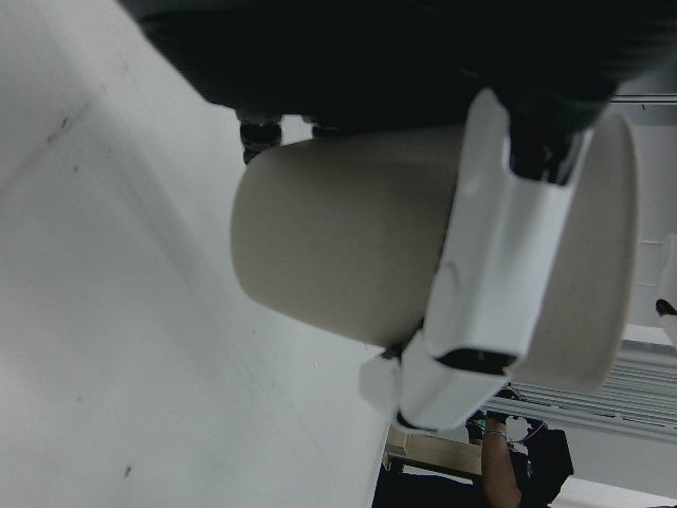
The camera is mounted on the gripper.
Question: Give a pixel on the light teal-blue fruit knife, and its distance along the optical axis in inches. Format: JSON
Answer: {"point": null, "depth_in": null}

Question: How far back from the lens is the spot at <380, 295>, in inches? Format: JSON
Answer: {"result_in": 4.3}

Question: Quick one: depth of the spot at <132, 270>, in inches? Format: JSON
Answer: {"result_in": 13.2}

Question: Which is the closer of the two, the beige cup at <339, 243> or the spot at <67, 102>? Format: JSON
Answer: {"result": "beige cup at <339, 243>"}

